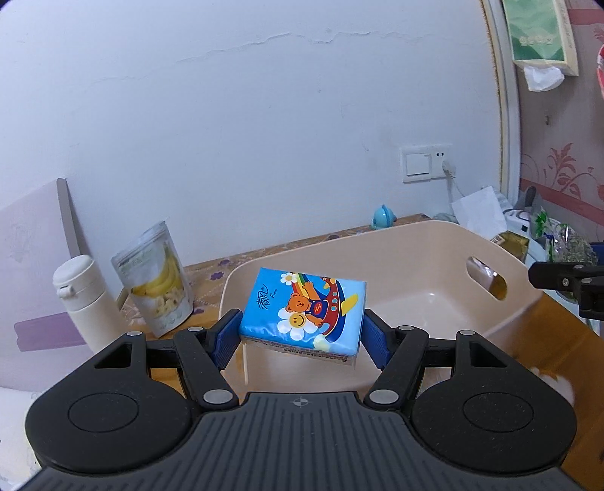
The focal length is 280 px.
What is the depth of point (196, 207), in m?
0.566
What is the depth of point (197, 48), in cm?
43.1
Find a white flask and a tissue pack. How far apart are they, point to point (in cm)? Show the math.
White flask: at (78, 282), depth ~ 23.6 cm
Tissue pack: at (302, 314), depth ~ 13.2 cm
Difference in the image plane ~ 24.4 cm
Depth difference = 23.6 - 13.2 = 10.4 cm
Distance = sqrt(difference in the image plane**2 + depth difference**2) = sqrt(24.4**2 + 10.4**2) = 26.5 cm
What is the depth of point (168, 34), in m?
0.402
